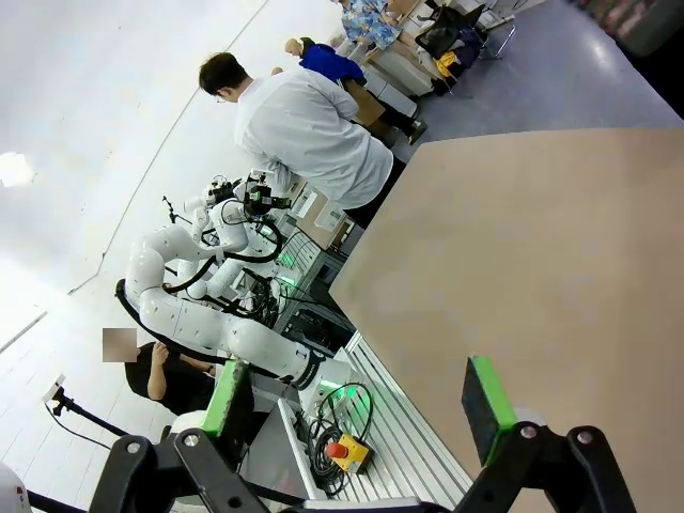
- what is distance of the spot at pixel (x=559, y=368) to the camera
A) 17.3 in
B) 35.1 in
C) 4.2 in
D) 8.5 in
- A
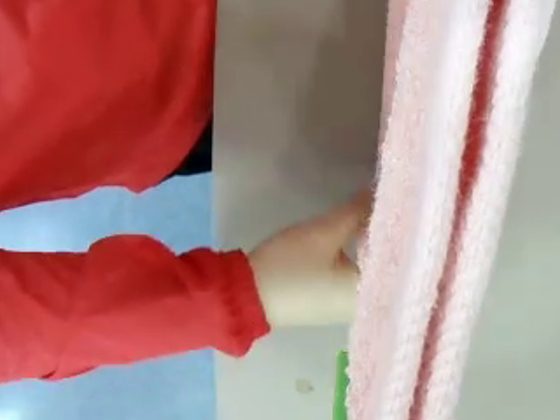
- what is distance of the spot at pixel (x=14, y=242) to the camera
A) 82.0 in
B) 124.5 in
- A
